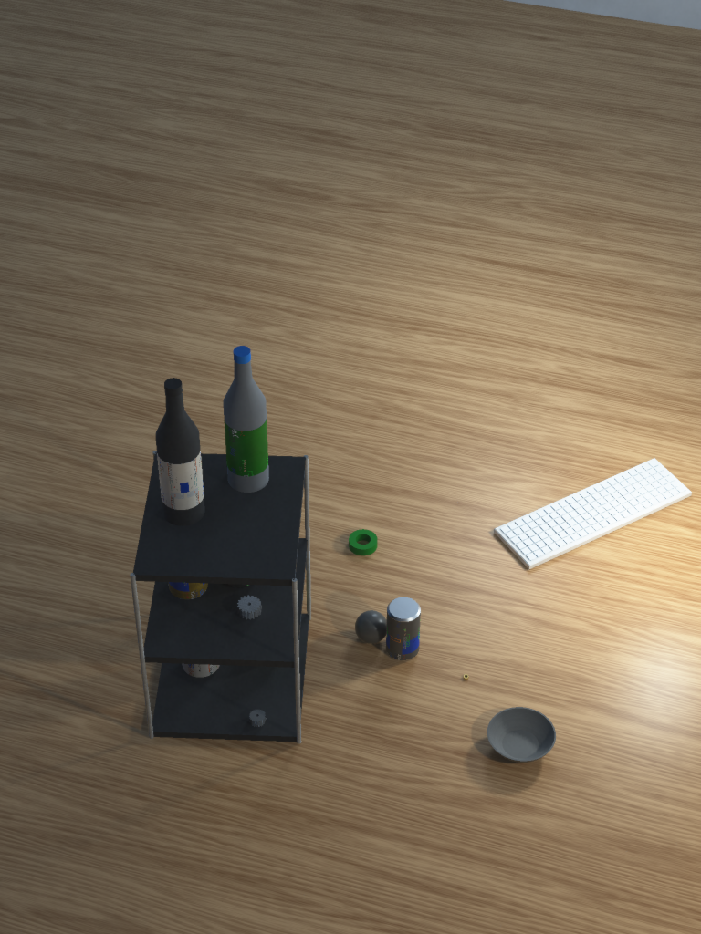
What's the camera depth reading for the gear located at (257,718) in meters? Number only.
3.41

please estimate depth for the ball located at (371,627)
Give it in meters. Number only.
3.55

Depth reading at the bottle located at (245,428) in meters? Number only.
3.16

